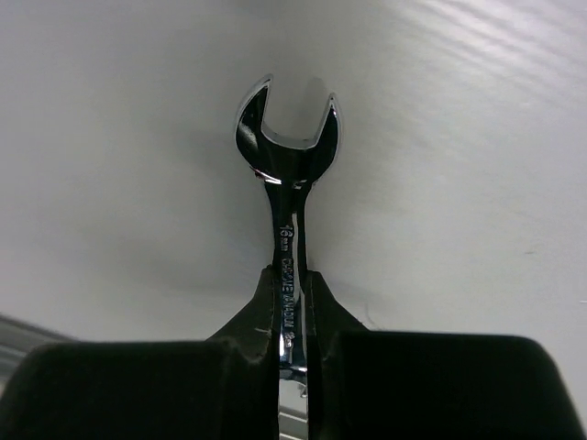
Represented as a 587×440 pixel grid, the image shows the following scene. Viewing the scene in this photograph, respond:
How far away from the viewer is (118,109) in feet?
0.395

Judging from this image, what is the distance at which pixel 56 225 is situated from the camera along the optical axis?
0.154 m

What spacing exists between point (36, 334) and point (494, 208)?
244mm

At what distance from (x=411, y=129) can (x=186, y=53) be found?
0.240ft

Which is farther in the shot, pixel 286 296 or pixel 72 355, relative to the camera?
pixel 286 296

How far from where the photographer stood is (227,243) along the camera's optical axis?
15.0 cm

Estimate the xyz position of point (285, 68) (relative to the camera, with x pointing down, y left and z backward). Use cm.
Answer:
(-4.6, 0.4, -10.8)

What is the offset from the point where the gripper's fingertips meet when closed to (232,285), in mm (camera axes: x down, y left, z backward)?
(5, 28, -15)

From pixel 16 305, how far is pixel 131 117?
0.142 metres

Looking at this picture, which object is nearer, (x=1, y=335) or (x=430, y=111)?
(x=430, y=111)

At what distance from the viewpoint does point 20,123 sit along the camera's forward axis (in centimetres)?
12.7

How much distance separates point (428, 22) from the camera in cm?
9.7

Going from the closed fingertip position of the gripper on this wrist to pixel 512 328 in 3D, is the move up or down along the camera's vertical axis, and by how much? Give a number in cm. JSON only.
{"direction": "down", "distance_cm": 2.5}

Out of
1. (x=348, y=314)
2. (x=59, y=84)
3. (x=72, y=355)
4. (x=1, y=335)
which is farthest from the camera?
(x=1, y=335)

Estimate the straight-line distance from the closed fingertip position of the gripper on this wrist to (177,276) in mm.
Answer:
55

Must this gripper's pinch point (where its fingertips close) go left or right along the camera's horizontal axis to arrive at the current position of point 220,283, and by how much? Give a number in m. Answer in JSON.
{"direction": "left", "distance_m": 0.033}

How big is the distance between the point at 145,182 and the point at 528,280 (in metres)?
0.157

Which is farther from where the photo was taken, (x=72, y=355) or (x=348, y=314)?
(x=348, y=314)

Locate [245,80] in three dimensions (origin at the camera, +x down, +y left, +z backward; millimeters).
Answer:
(-44, 16, -111)

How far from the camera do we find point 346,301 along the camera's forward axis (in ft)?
0.533

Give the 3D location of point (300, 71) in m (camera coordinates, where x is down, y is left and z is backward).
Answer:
(-0.046, -0.001, -0.108)

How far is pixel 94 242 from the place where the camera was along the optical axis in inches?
6.20

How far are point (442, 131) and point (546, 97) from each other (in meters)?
0.030

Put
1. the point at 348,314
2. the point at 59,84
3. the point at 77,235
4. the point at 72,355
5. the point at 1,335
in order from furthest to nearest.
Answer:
the point at 1,335 > the point at 77,235 > the point at 59,84 > the point at 348,314 > the point at 72,355

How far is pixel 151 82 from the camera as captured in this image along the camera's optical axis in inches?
4.51

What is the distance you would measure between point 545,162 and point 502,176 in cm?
1.3

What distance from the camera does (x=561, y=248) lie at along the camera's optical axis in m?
0.135
